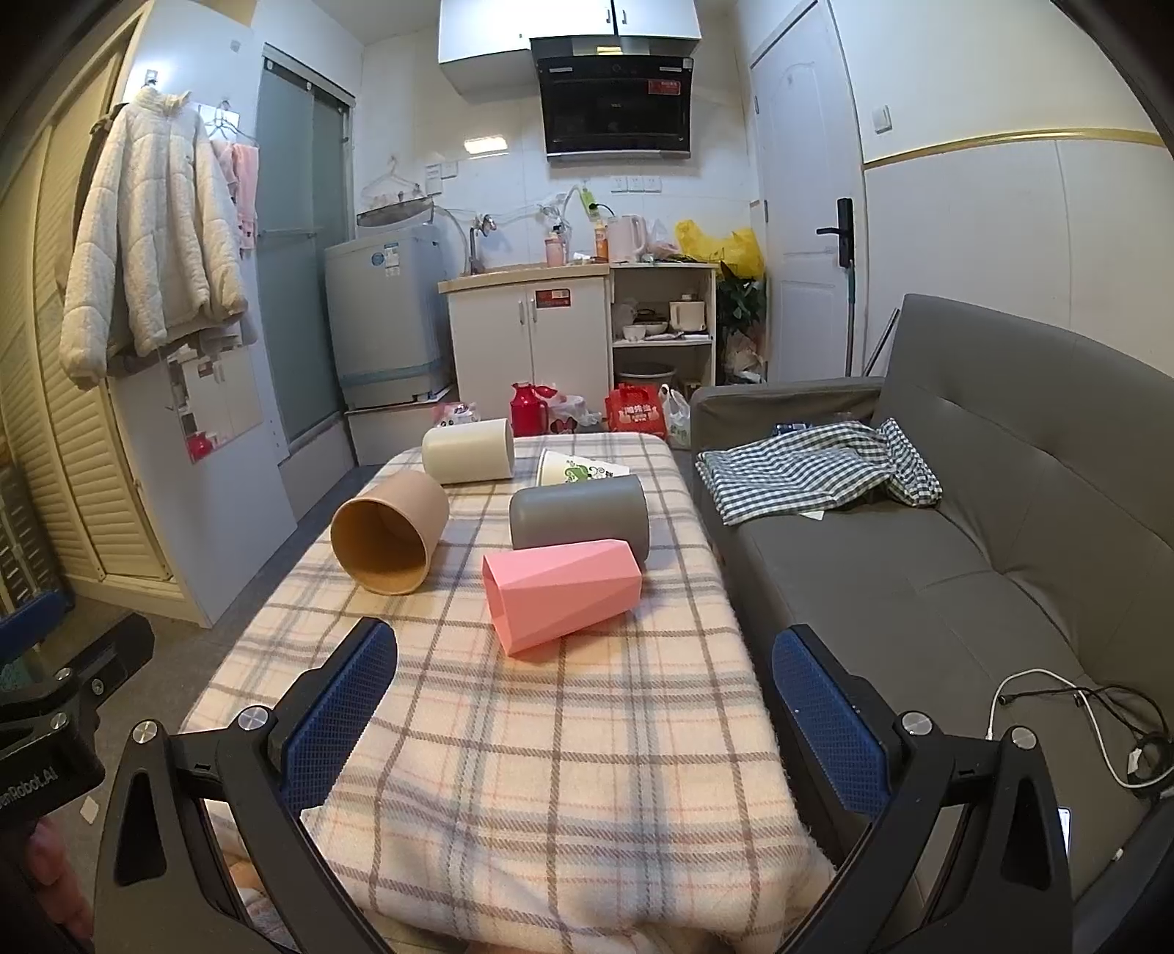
If the grey cup at (x=580, y=518) were nudged slightly to the left in the image, would the gap between it and the brown cup at (x=389, y=530) in the photo shrink? -> yes
Pulled directly away from the camera, would the pink faceted cup at (x=562, y=594) lead the way ahead of the cream cup at (x=468, y=451)? -> no
Between the brown cup at (x=389, y=530) and the grey cup at (x=580, y=518), which would min() with key set to pixel x return, the brown cup at (x=389, y=530) or the grey cup at (x=580, y=518)? -> the brown cup
If the rule is 'grab the cream cup at (x=468, y=451) unless it is closer to the camera than the grey cup at (x=580, y=518)', should the cream cup at (x=468, y=451) be grabbed? -> yes
